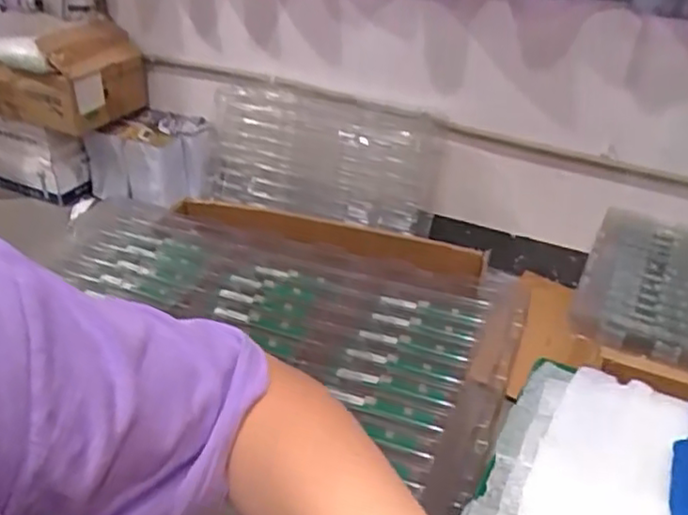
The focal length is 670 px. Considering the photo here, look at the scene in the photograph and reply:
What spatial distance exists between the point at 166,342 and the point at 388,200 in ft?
4.464

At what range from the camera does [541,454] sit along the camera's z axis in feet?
1.219

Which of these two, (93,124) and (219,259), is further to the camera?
(93,124)

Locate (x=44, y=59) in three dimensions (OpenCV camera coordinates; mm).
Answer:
(-777, -513, 1746)

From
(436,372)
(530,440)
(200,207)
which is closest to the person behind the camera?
(530,440)

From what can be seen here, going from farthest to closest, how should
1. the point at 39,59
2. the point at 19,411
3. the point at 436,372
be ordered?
1. the point at 39,59
2. the point at 436,372
3. the point at 19,411

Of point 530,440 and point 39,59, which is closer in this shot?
point 530,440

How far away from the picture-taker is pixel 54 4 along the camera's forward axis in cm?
196.9

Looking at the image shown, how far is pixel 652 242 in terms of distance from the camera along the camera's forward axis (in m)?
1.520

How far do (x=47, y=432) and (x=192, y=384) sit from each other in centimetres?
7.4

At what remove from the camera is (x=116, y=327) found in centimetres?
29.9

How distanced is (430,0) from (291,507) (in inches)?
50.21

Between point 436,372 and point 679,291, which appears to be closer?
point 436,372

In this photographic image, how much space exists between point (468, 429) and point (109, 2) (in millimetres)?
1816

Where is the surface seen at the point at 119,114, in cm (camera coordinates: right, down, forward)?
(-67.2, -43.0, 201.8)

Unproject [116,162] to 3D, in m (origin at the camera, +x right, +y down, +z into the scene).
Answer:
(-0.661, -0.277, 1.953)

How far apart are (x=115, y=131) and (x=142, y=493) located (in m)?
1.782

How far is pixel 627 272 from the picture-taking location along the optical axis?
1478mm

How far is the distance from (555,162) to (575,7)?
42.6 centimetres

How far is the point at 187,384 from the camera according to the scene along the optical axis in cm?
31.7

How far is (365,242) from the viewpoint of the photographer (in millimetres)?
991

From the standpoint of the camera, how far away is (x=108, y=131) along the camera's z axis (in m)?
1.928

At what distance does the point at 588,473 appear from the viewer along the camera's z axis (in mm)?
357
